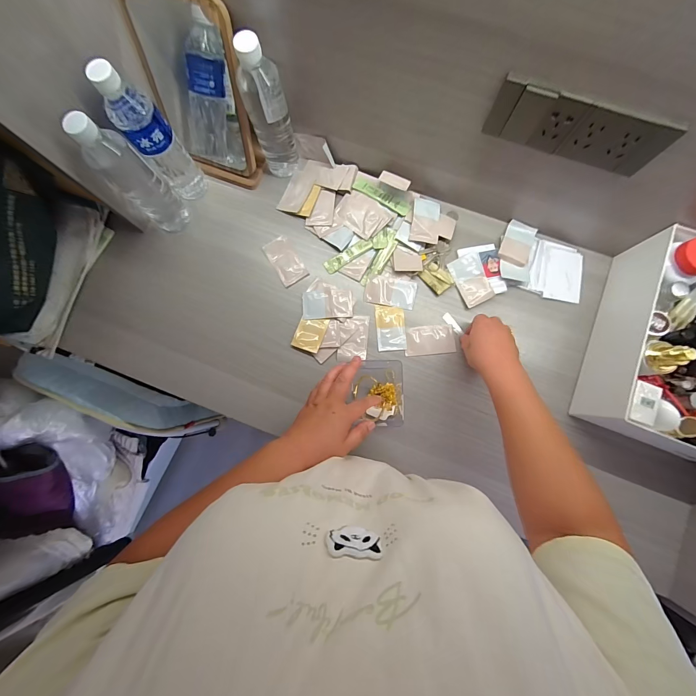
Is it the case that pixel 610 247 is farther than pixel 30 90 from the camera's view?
Yes

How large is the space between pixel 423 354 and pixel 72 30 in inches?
24.97

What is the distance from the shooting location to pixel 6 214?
48.9 centimetres

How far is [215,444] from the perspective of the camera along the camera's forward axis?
1342 millimetres

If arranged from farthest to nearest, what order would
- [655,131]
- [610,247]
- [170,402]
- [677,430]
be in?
1. [170,402]
2. [610,247]
3. [677,430]
4. [655,131]

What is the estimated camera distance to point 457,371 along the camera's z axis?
21.44 inches

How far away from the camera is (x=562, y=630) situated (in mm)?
200

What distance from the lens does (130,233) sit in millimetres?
600

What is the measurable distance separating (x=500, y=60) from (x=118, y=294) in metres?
0.664

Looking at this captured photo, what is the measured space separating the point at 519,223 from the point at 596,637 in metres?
0.564

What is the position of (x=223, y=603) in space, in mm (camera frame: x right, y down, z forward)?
(-73, 150, 187)

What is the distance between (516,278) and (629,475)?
378 mm

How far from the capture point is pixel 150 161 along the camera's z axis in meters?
0.483

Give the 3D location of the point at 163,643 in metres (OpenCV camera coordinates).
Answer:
(-0.097, 0.157, 0.169)

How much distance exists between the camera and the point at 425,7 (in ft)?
1.094

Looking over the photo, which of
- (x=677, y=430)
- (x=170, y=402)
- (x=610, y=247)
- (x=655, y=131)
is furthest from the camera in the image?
(x=170, y=402)

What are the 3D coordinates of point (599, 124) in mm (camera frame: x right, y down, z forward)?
(285, -254, 363)

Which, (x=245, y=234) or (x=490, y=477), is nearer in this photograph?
(x=490, y=477)

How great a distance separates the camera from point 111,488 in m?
0.826

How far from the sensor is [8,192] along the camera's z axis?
0.488 meters

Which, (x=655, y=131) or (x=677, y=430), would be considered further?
(x=677, y=430)

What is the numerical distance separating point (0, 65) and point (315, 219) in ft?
1.316

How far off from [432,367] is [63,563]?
31.23 inches
